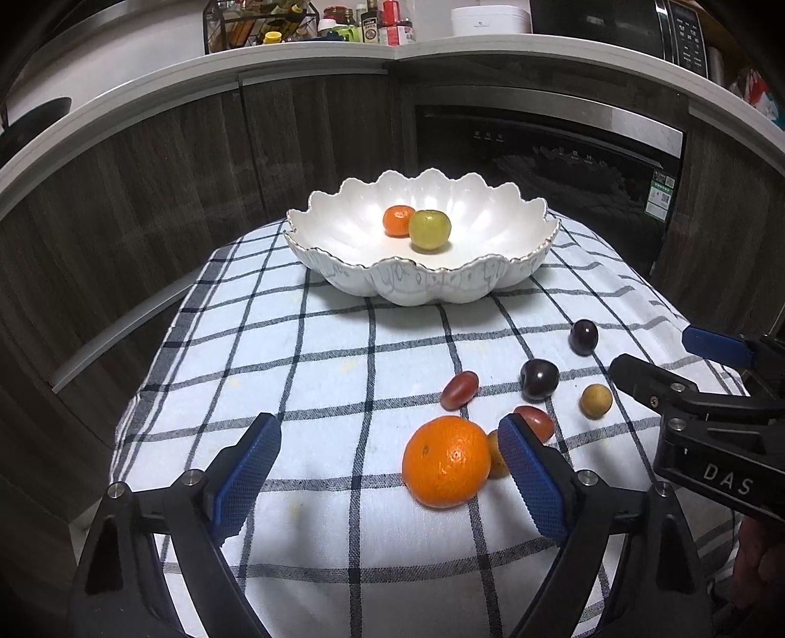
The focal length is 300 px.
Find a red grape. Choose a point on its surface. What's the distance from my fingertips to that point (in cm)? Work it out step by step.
Where the fingertips would meet: pixel (388, 412), depth: about 13.1 cm
Red grape: pixel (458, 389), depth: about 18.3 cm
Ahead = object depth - fingertip depth = 18.3 - 13.1 = 5.2 cm
Right of the fingertips: about 4.4 cm
Down from the fingertips: about 0.0 cm
Distance = sqrt(ahead^2 + right^2 + down^2) = sqrt(5.2^2 + 4.4^2 + 0.0^2) = 6.8 cm
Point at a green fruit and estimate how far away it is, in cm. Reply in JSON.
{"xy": [429, 229], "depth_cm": 30.5}
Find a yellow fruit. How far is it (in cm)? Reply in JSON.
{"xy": [596, 400], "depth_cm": 15.8}
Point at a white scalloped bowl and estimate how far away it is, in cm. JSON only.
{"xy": [519, 245], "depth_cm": 30.2}
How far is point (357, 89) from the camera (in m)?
0.50
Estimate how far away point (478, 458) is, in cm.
12.6
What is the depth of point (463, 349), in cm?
22.7
